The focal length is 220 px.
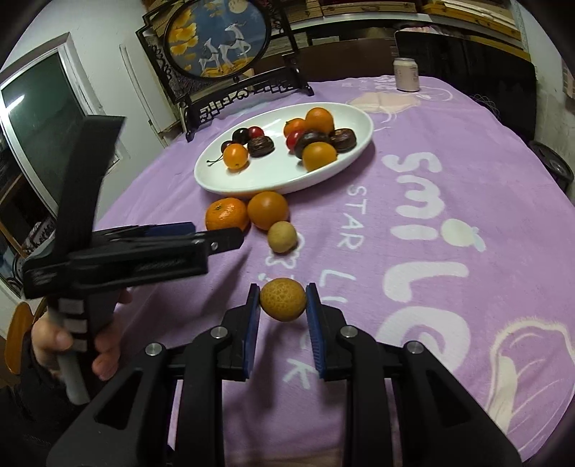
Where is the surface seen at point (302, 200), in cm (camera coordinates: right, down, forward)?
(1.8, -3.5, 22.5)

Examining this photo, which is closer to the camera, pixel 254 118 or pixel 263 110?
pixel 254 118

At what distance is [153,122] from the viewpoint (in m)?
1.213

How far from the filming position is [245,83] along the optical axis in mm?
533

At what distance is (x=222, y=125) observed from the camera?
53.1 centimetres

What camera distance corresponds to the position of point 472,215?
14.5 centimetres

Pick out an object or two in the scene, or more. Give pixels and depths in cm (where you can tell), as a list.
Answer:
- small brown fruit (282, 299): 10.7 cm
- plate (359, 142)

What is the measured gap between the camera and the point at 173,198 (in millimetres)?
306

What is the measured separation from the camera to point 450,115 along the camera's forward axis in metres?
0.265

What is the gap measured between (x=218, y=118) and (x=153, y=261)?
64.2cm

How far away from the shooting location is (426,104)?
1.032ft

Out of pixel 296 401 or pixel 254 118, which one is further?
pixel 254 118

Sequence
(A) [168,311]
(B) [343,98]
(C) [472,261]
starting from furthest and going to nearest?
(B) [343,98]
(A) [168,311]
(C) [472,261]

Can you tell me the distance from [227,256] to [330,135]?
0.186 metres

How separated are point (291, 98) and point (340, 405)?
2.179ft

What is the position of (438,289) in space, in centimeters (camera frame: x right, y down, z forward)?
(10.6, 3.8, 12.2)

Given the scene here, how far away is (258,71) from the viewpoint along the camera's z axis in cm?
106.9

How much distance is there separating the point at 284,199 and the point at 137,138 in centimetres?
148.9
